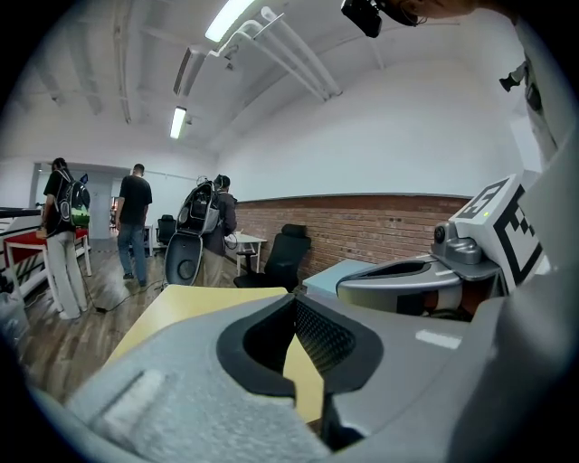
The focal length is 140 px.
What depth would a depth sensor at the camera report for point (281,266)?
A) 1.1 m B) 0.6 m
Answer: A
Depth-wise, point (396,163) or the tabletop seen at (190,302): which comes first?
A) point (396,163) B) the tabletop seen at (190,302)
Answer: B
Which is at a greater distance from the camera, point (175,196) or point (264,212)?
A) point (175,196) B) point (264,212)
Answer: A
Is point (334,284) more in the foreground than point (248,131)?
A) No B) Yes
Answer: B
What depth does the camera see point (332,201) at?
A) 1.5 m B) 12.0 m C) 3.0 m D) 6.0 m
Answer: A
